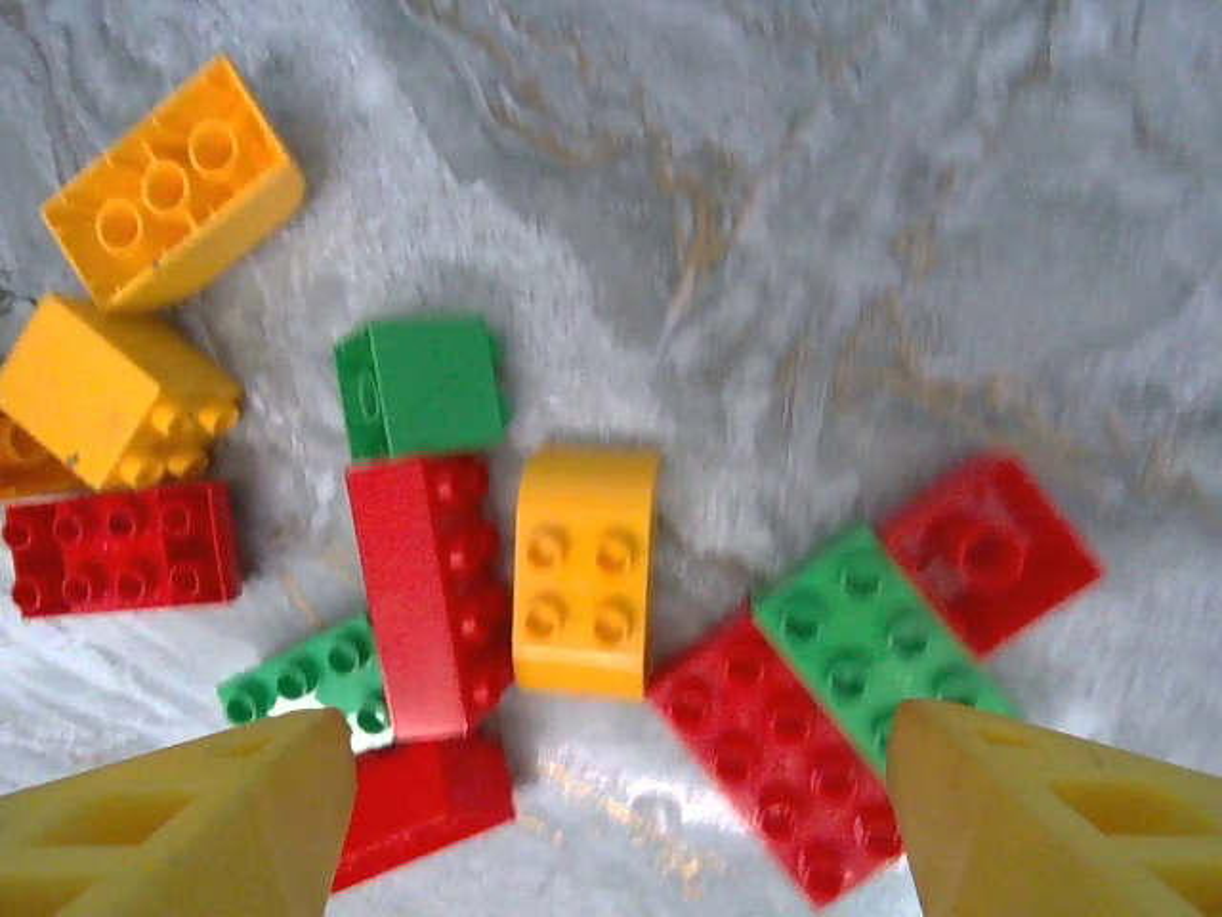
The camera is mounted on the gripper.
**Suppose the yellow lego at <201, 180> stays put and the yellow brick at <583, 497> is blown toward it. Would the yellow brick at <583, 497> drift to the right in the photo?**
no

**Suppose the green brick at <850, 625> leans over sideways onto the yellow brick at <583, 497>. Which side of the green brick at <850, 625> should be propped, right or left, camera's view?**
left

**Which direction, as seen by the camera, would carry the green brick at <850, 625> away from the yellow lego at <201, 180> rather than toward it: right or left?**
right

**If the items were numbered upward starting from the bottom of the picture, which of the green brick at <850, 625> or the yellow lego at <201, 180> gets the larger number?**
the yellow lego

